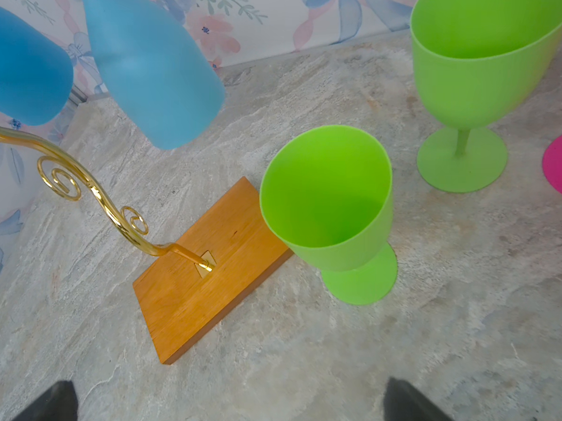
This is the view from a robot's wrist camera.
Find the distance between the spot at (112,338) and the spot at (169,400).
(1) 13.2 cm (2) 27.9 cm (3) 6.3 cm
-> 1
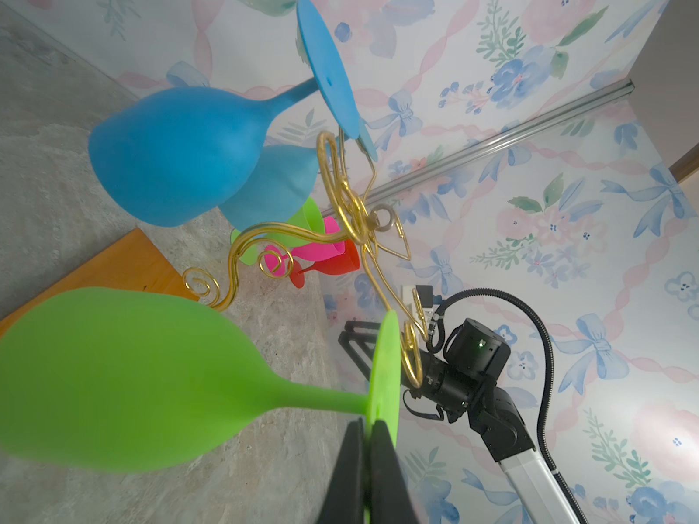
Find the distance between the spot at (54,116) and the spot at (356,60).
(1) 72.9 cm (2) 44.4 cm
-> 2
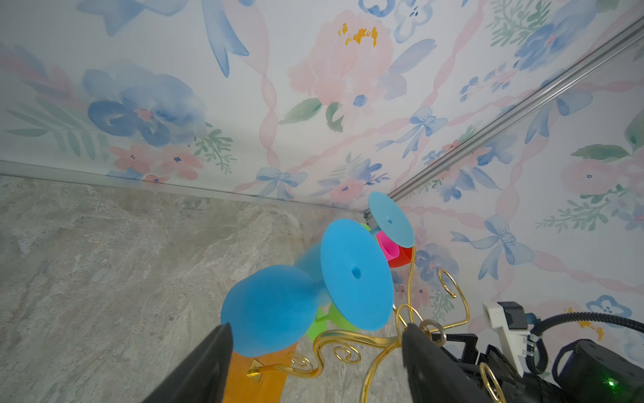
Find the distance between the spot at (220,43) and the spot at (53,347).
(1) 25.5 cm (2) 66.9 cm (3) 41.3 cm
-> 3
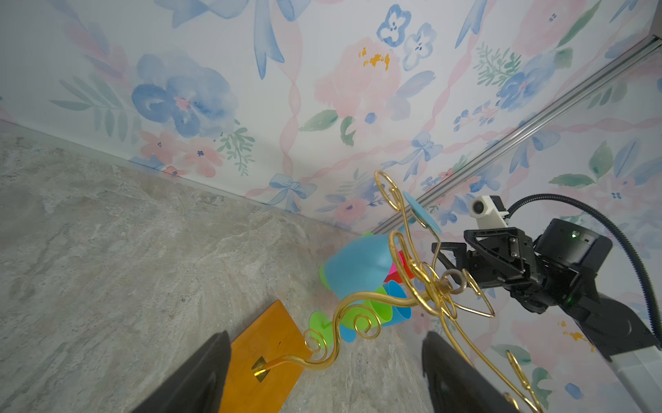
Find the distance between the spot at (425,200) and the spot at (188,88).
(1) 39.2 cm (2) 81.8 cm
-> 2
